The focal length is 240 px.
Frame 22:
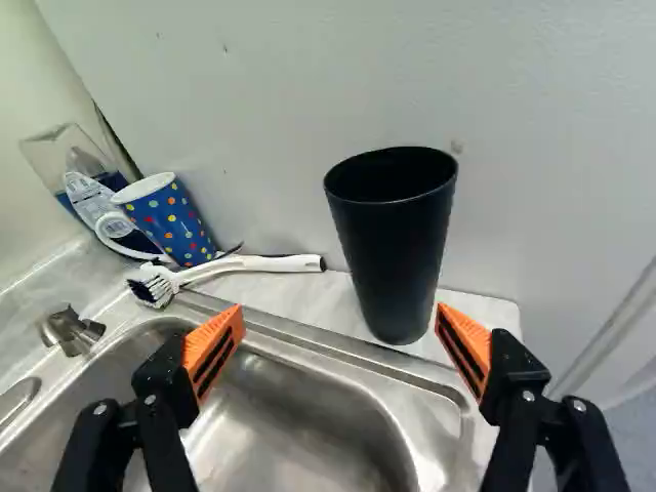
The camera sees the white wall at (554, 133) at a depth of 6.4 in.
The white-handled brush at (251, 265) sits 14.5 in from the camera.
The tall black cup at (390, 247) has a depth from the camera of 6.2 in.
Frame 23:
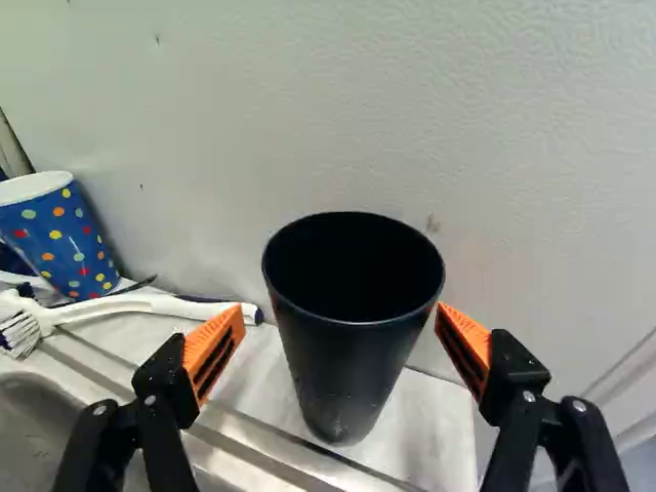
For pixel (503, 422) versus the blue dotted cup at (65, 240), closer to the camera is pixel (503, 422).
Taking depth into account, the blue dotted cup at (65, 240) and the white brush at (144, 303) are 4.1 in apart.
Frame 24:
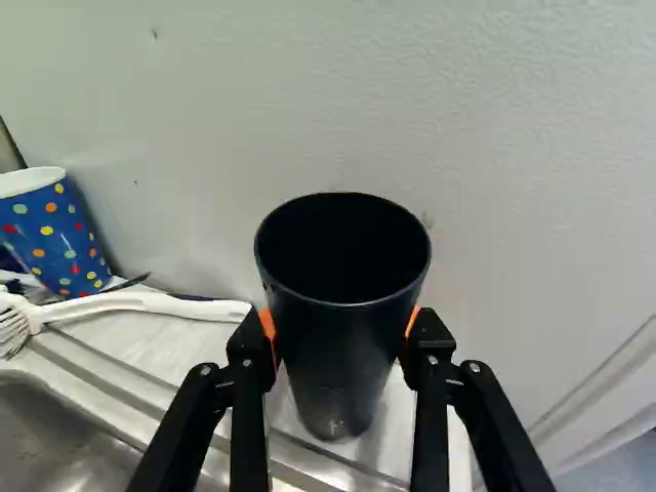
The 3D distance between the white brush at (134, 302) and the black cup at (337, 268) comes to 10.5 in.
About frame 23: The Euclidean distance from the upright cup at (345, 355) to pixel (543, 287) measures 5.8 in.
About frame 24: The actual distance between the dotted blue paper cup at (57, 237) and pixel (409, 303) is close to 14.5 in.
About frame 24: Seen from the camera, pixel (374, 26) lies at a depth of 4.8 in.
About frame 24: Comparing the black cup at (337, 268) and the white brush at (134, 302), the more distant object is the white brush.
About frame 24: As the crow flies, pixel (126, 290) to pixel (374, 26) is 14.2 in.
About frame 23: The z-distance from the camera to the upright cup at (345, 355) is 4.0 in.
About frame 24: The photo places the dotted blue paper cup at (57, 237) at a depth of 10.1 in.
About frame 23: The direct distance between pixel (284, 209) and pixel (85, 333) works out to 10.9 in.
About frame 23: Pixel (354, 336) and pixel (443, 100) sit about 5.0 in from each other.
